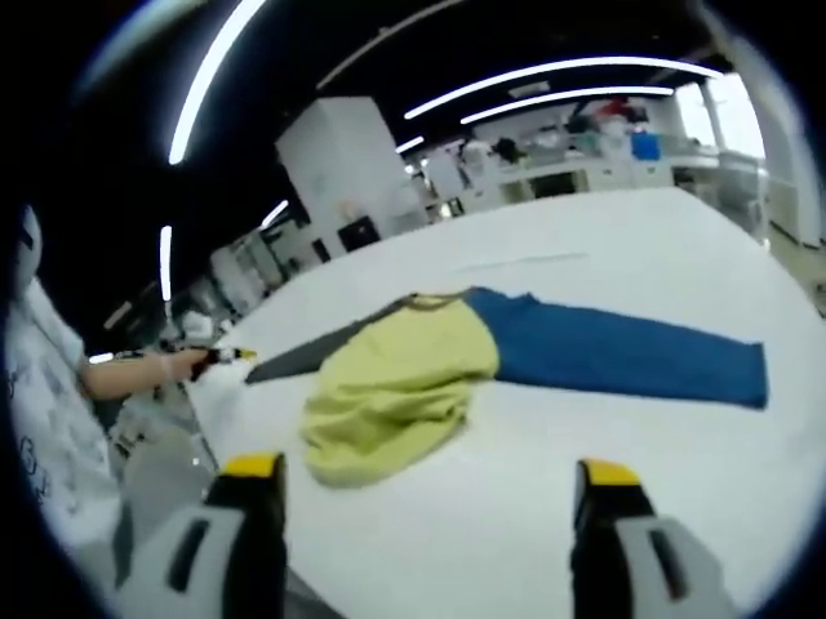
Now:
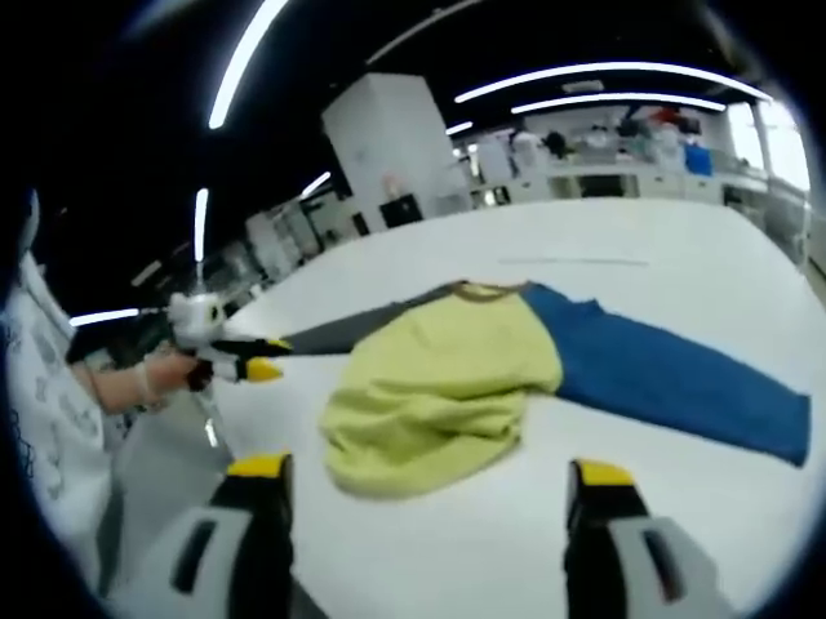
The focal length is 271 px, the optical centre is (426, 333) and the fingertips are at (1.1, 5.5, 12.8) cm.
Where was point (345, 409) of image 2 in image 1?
[318, 413]
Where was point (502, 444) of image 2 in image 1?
[449, 424]
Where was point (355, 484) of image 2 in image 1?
[331, 476]
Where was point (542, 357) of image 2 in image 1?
[481, 350]
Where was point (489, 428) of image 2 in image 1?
[437, 411]
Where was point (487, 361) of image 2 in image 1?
[433, 359]
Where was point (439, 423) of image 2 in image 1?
[396, 414]
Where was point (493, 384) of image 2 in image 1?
[439, 377]
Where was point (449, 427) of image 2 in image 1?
[405, 416]
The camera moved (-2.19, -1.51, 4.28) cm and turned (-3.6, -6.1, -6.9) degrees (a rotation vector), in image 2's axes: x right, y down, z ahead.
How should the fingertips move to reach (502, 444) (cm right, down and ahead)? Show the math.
Same point in image 1: (449, 424)
Lens distortion: too large to triangulate
Estimated depth ≈ 19.5 cm
Right of the camera ≈ 6.0 cm
Down from the camera ≈ 8.8 cm
Offset = (right, down, depth) - fingertips = (6.0, 8.8, 19.5) - (1.1, 5.5, 12.8) = (4.9, 3.3, 6.7) cm
Between the fingers? no
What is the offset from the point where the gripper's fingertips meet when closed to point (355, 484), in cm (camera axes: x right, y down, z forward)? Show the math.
Same point in image 1: (331, 476)
Lens distortion: large, but it has little effect on this depth
Corrected for the turn = (331, 476) rotated by (3.6, 6.1, 6.9) degrees = (350, 441)
Parallax in y = 441 - 484 = -43 px
Pixels from centre = 441 - 333 = 108 px
Depth = (focal length × move down - pixels from centre × move ahead) / parallax = (271 × (-1.51) - 108 × 4.28) / (-43) = (-409.21 - 462.24) / (-43) = -871.45 / (-43) = 20.3 cm
Right of the camera ≈ -6.1 cm
Down from the camera ≈ 13.1 cm
Offset = (right, down, depth) - fingertips = (-6.1, 13.1, 20.3) - (1.1, 5.5, 12.8) = (-7.2, 7.6, 7.5) cm
Between the fingers? no
